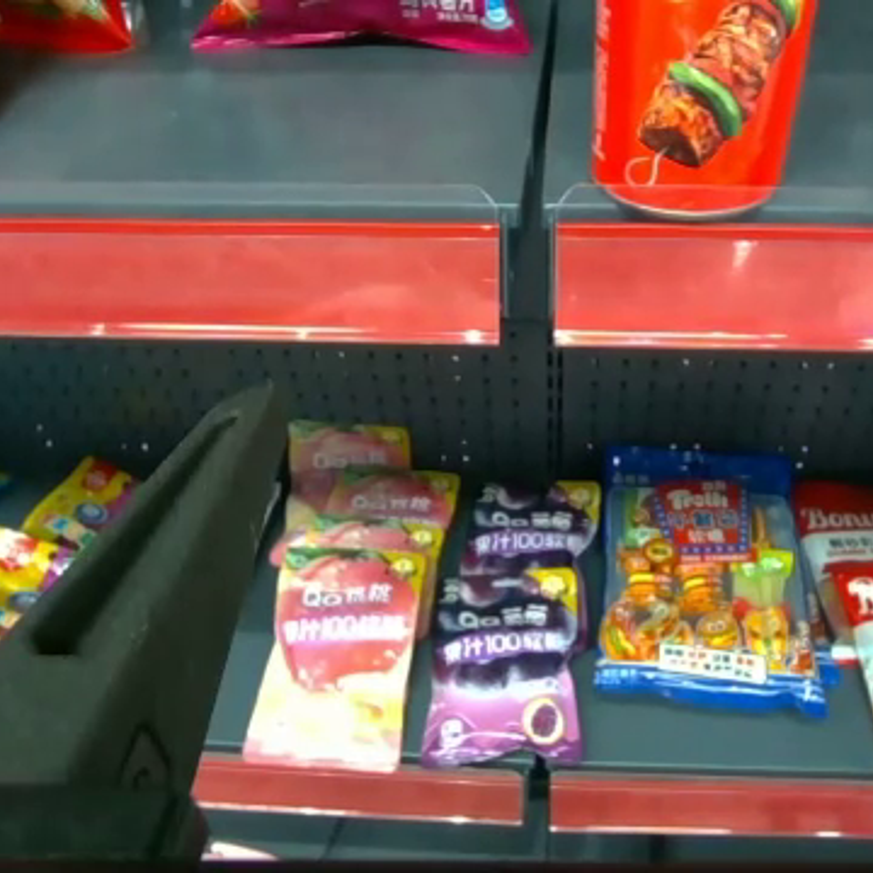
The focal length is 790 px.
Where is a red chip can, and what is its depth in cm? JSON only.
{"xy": [702, 59], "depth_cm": 22.3}
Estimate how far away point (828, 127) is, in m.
0.302
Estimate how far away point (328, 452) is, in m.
0.722
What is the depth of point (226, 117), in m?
0.325
